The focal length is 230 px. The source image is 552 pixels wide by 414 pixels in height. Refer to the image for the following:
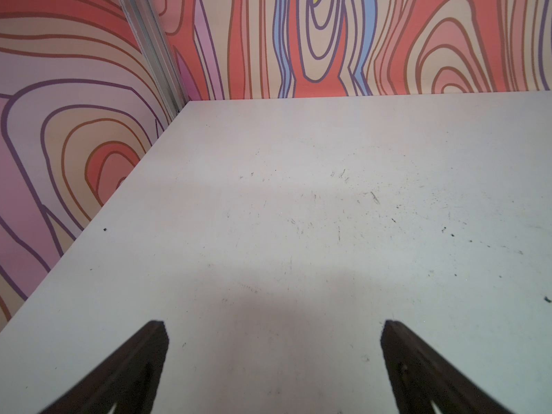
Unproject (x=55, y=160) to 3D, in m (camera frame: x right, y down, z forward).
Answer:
(-0.256, -0.050, 0.262)

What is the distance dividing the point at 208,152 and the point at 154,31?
0.750 feet

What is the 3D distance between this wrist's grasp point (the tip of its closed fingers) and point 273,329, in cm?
8.3

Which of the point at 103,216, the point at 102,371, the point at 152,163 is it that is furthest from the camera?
the point at 152,163

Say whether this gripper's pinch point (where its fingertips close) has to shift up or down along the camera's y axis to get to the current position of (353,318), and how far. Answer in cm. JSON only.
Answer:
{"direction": "down", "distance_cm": 2.6}

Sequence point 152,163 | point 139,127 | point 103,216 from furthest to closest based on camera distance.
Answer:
point 139,127, point 152,163, point 103,216

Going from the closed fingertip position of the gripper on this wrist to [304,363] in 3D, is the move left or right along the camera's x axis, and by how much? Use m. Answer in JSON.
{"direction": "right", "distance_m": 0.020}

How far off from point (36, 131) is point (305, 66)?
0.371 m

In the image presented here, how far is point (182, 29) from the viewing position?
0.383 metres

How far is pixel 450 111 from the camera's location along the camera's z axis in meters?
0.321

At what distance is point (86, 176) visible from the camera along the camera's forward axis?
0.299m

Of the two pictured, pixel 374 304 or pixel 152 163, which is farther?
pixel 152 163

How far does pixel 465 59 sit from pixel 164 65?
1.578ft

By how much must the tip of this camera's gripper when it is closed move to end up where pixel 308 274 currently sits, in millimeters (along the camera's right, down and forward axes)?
(29, 3, 99)

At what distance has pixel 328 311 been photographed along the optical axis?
0.175 meters

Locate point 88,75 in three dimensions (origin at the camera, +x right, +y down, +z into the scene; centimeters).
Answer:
(-24.5, -16.2, 29.5)

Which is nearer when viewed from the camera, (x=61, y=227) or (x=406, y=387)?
(x=406, y=387)

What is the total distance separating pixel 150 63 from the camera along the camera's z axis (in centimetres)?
39.0

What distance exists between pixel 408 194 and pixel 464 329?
0.120 m

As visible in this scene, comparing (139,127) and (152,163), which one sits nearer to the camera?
(152,163)

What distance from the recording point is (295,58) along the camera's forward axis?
382mm

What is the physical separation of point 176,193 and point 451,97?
406mm

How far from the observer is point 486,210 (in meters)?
0.215

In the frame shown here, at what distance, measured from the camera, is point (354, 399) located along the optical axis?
142 millimetres

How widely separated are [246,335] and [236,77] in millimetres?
397

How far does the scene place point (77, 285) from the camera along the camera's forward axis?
211 millimetres

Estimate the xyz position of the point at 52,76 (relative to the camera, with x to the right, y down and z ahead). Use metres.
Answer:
(-0.254, -0.140, 0.256)
